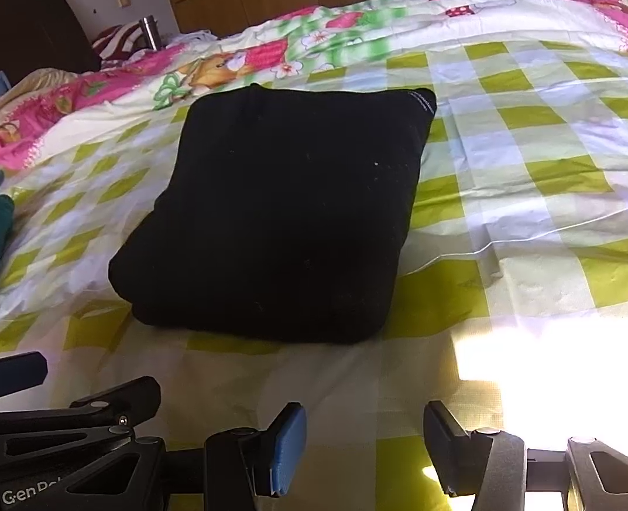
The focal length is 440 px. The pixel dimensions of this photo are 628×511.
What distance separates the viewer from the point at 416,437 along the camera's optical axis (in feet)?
0.534

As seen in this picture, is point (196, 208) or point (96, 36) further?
point (96, 36)

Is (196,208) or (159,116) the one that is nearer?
(196,208)

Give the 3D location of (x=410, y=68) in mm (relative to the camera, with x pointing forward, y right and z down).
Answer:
(536, 121, -250)

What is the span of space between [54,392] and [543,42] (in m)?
0.672

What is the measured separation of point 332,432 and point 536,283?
12.5cm

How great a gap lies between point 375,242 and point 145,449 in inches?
6.43

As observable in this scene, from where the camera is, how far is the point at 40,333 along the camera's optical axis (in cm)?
28.3

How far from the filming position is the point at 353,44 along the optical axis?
0.651m

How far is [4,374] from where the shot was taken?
0.177 metres

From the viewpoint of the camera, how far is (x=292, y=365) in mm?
215

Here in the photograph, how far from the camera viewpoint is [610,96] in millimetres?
352

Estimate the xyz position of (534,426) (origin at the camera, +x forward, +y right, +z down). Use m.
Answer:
(0.150, 0.088, 0.067)

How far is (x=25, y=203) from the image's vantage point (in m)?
0.602

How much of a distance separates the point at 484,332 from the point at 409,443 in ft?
0.211

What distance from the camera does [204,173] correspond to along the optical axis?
288mm

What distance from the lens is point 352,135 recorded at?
0.979ft

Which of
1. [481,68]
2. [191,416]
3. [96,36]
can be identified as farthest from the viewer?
[96,36]

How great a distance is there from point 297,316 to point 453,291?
0.270 ft

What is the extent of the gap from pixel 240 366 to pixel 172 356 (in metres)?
0.044

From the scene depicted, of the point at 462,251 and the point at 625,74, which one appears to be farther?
the point at 625,74

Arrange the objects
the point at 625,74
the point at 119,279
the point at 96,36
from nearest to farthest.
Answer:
1. the point at 119,279
2. the point at 625,74
3. the point at 96,36

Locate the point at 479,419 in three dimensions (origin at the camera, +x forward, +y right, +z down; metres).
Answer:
(0.159, 0.066, 0.066)
